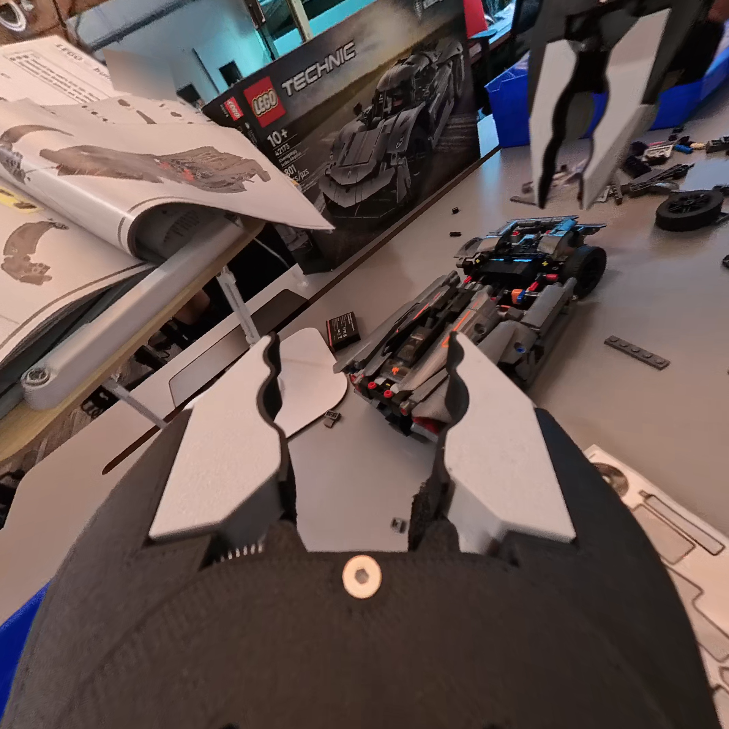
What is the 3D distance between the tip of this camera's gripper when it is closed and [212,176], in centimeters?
27.6

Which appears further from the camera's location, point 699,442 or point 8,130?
point 8,130

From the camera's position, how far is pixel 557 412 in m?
0.225

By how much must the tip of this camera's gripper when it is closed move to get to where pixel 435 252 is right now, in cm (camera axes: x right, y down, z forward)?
(10.2, -14.6, 28.7)

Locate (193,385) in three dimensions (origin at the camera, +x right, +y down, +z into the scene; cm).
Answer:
(-26.1, 3.2, 46.8)

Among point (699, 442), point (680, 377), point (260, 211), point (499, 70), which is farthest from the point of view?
point (499, 70)

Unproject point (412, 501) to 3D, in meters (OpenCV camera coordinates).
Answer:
(0.035, 0.101, 0.225)

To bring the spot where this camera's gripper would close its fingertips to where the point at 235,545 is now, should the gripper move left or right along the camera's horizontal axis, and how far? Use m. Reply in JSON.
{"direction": "left", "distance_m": 0.027}

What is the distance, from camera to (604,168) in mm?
212

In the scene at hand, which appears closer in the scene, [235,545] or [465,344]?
[235,545]

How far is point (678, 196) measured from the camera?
0.295m

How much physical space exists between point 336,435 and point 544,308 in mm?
206

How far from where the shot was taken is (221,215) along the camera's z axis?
277 millimetres

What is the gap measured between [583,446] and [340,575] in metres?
0.216

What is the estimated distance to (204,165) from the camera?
1.027ft

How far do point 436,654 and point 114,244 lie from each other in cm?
28.0

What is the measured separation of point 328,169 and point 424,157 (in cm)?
18.9

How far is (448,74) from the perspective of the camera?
1.612ft

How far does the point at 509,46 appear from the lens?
1833 mm

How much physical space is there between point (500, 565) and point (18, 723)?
6.9 cm

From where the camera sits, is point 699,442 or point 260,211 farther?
point 260,211

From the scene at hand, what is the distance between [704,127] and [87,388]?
27.55 inches

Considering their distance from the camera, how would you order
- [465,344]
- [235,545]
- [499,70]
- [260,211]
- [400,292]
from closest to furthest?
[235,545] → [465,344] → [260,211] → [400,292] → [499,70]

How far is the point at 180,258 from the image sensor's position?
244 millimetres

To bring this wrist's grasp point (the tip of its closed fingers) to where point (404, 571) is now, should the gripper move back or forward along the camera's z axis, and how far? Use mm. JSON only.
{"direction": "back", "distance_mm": 102}

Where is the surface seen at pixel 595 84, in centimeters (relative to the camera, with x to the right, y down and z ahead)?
(16.9, -20.5, 22.4)

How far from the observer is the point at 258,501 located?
0.066 meters
